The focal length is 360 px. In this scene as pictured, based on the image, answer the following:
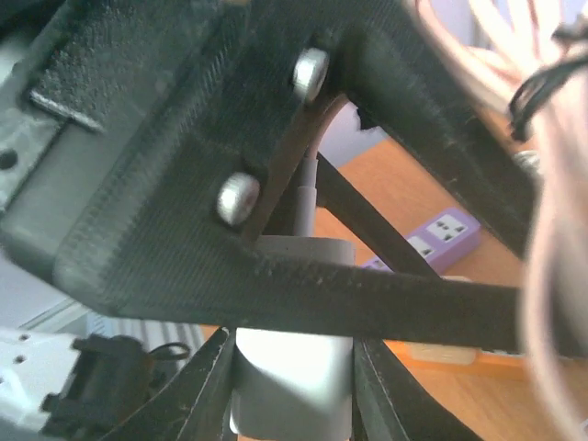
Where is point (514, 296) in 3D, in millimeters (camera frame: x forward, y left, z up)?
(60, -38, -13)

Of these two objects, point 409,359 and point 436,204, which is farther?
point 436,204

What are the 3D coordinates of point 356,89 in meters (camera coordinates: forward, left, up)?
(0.069, -0.012, 0.025)

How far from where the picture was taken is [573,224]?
2.42 inches

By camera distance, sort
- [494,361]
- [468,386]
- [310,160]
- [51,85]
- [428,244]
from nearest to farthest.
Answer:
[51,85], [310,160], [494,361], [468,386], [428,244]

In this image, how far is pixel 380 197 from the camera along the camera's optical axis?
0.54 meters

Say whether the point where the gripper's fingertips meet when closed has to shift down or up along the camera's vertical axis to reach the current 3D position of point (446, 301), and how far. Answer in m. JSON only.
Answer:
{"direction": "up", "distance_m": 0.020}

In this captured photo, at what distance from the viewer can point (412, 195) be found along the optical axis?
0.53 m

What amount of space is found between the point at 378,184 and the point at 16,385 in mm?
487

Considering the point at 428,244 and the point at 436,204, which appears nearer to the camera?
the point at 428,244

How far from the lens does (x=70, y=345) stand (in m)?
0.30

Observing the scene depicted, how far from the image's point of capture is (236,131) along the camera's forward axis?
0.168ft

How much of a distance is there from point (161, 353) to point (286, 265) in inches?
17.97

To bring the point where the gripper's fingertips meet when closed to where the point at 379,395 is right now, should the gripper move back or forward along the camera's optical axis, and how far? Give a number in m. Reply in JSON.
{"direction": "back", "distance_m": 0.031}

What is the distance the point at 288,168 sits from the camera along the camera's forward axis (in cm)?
6.1

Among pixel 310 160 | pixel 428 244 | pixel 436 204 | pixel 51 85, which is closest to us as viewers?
pixel 51 85

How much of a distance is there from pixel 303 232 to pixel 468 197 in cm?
4.2

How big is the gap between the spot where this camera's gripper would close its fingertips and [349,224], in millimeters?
54

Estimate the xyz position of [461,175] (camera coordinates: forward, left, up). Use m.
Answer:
(0.064, -0.030, 0.008)

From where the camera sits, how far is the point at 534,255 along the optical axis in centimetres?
6.1

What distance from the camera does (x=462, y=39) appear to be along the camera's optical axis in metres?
0.67

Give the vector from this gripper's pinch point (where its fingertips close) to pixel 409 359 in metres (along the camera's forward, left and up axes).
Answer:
(0.251, -0.113, -0.103)

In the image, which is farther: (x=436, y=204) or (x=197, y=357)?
(x=436, y=204)

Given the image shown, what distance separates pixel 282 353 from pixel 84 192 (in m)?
0.06

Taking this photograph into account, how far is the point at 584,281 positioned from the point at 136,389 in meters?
0.34

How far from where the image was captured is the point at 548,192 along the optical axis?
63 millimetres

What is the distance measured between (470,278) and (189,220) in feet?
1.38
